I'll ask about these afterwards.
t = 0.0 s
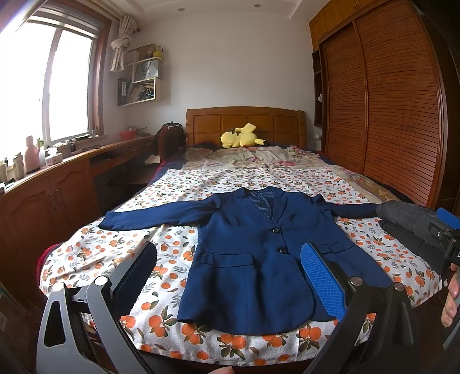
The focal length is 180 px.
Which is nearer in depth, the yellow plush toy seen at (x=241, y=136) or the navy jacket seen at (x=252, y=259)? The navy jacket.
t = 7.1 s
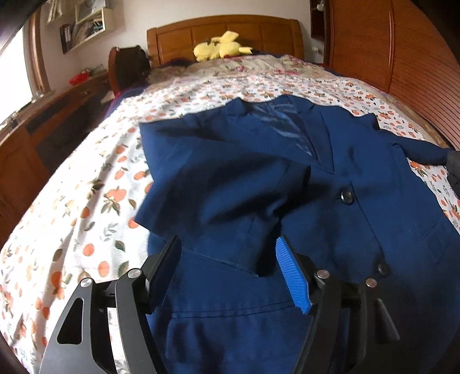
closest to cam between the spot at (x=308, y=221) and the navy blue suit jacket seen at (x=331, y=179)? The spot at (x=308, y=221).
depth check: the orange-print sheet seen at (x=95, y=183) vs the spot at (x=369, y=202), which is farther The orange-print sheet seen at (x=95, y=183).
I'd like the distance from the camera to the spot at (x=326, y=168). Roughly 0.8 ft.
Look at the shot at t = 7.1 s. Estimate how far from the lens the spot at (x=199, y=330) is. Roughly 0.4 ft.
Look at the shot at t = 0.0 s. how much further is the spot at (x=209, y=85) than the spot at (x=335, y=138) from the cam Roughly 1.3 ft.
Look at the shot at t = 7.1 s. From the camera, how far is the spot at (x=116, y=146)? Roughly 1.0 ft.
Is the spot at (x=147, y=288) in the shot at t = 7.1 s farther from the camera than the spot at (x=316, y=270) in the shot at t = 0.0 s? No.
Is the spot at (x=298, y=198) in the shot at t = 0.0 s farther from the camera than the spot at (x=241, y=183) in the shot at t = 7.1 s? Yes.
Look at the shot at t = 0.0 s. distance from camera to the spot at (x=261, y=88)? Roughly 6.2 ft.
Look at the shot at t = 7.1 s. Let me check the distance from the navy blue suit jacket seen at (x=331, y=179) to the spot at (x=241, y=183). Roughly 0.4 ft.
